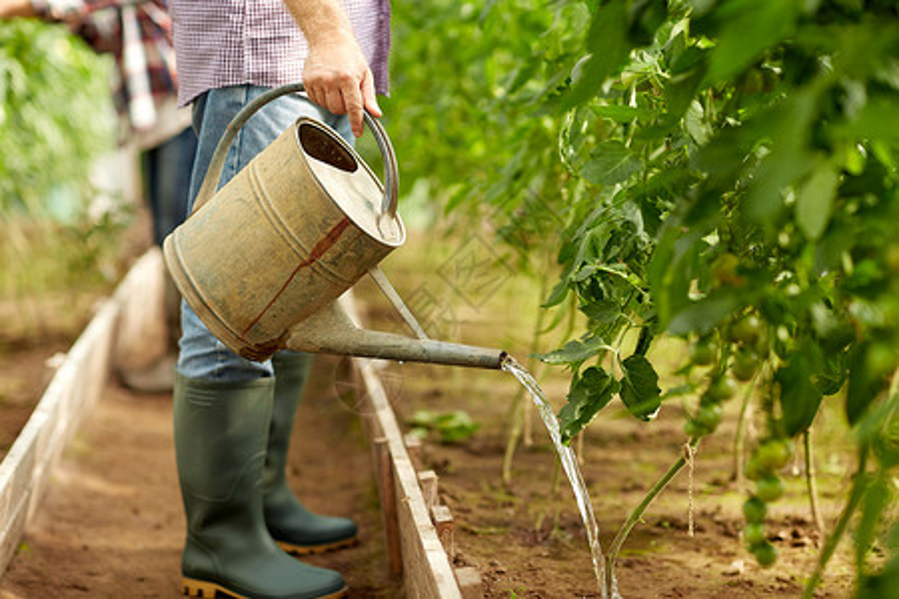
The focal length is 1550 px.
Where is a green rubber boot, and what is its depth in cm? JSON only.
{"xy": [274, 474], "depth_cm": 294.6}
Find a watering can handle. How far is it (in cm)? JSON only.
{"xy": [264, 100], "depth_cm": 242.8}
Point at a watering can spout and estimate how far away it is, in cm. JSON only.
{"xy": [382, 344], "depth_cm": 232.5}
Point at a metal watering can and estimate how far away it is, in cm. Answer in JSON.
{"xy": [300, 248], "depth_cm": 231.1}
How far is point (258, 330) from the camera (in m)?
2.373
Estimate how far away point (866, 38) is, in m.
1.555
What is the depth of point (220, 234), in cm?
236.6
